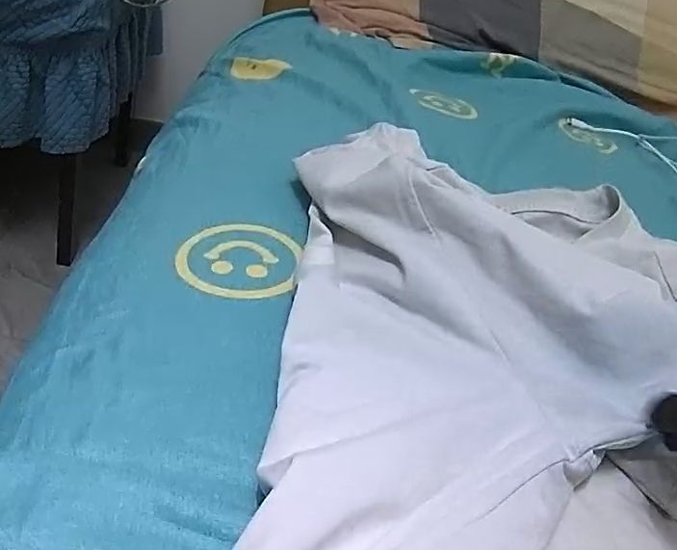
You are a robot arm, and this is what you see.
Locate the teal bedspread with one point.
(109, 393)

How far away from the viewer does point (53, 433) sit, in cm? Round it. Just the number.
28

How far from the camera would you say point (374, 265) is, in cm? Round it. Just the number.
38

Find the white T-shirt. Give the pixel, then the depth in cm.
(435, 393), 31 cm

